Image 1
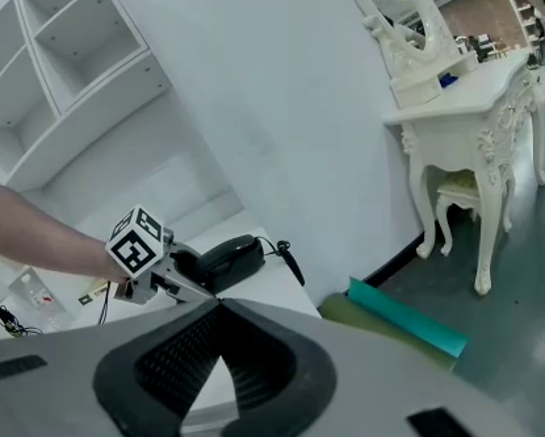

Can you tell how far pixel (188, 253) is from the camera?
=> 13.5 in
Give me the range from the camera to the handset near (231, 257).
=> 12.9 in
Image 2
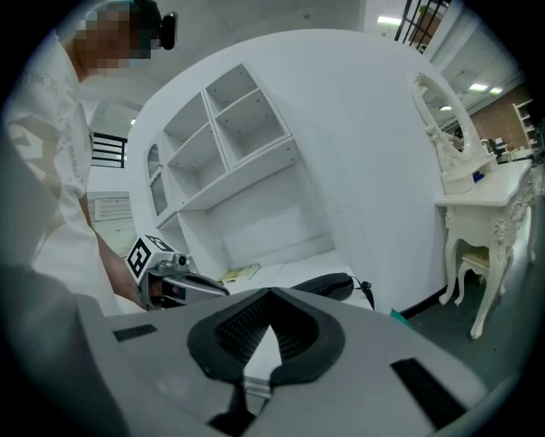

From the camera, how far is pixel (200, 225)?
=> 28.2 in
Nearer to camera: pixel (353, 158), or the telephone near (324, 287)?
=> the telephone near (324, 287)
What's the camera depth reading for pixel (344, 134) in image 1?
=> 28.7 in
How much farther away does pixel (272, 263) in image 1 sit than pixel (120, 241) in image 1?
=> 5.7 in
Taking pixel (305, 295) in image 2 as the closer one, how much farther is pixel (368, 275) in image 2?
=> 19.7 in
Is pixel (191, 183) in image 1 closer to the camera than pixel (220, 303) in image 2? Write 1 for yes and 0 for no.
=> 0
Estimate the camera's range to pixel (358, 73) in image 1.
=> 26.4 in
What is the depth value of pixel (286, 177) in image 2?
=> 26.3 in
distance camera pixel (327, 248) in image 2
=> 25.4 in
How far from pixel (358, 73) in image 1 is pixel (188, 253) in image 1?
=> 34.6 in
